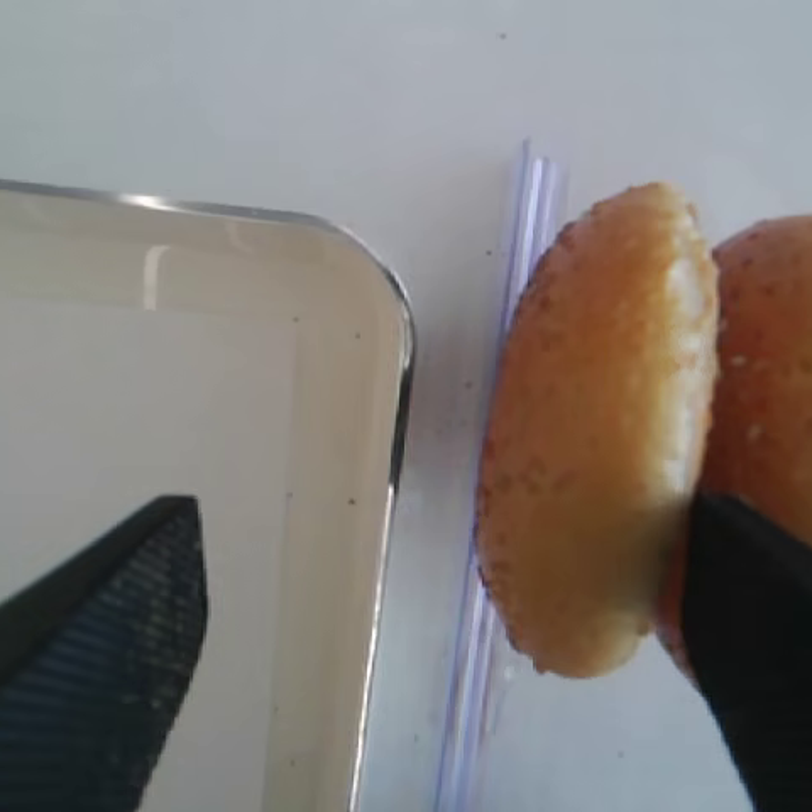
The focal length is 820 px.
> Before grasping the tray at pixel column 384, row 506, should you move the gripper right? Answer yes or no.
no
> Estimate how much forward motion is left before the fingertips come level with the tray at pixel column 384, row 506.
8.4 cm
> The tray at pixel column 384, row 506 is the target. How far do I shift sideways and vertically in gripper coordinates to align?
1.5 cm to the left and 4.2 cm down
